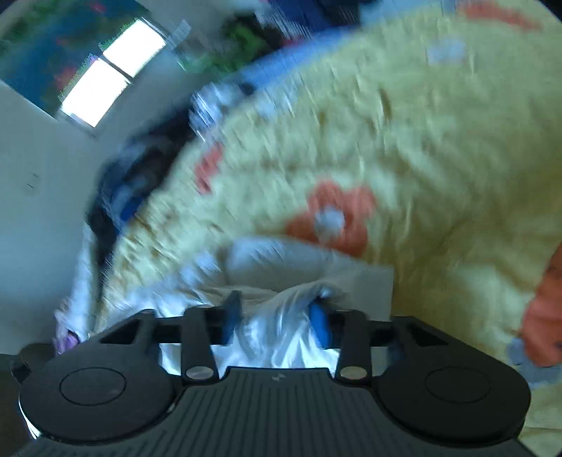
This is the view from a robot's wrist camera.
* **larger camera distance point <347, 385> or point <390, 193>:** Point <390, 193>.
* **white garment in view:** Yes.
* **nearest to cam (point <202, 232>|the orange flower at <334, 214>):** The orange flower at <334, 214>.
